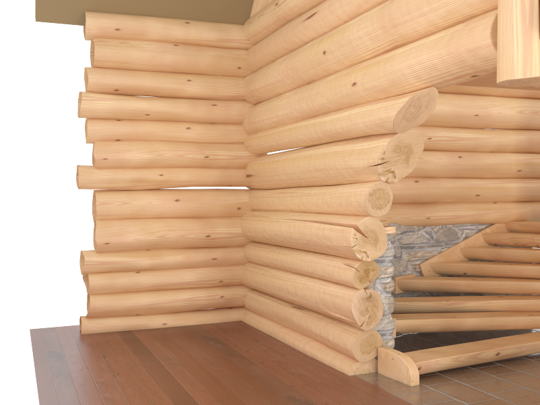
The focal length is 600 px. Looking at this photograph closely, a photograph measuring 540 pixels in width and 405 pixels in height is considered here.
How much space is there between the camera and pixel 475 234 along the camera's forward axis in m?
8.38

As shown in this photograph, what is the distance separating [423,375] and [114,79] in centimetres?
537

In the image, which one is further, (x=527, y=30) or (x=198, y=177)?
(x=198, y=177)

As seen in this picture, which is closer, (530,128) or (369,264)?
(369,264)

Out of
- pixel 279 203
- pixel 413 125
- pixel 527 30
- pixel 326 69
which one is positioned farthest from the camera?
pixel 279 203

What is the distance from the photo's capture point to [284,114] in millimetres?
7574

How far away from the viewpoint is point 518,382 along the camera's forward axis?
19.4ft

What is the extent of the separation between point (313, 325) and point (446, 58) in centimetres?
346

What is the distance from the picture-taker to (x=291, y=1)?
7.41 meters

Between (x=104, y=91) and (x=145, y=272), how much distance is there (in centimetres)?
258

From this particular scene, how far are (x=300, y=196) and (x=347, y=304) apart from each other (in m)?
1.76

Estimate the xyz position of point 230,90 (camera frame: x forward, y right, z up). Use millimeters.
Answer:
(8744, -579, 1634)

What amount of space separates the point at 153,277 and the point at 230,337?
1.45 meters

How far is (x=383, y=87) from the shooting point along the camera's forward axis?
5644 millimetres

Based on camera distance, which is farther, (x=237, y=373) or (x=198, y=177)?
(x=198, y=177)

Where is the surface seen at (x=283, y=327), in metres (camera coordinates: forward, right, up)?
(7.74, 0.17, -1.63)

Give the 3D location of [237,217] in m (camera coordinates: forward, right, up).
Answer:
(8.95, -0.49, -0.23)

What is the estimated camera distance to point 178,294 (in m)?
8.52

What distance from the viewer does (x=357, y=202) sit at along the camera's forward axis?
6.13 metres

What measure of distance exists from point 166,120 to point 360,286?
391 centimetres

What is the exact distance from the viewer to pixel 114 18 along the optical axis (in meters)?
8.07

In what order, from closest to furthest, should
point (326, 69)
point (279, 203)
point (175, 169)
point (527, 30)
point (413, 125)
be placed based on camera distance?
1. point (527, 30)
2. point (413, 125)
3. point (326, 69)
4. point (279, 203)
5. point (175, 169)

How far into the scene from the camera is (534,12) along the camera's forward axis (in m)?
4.01
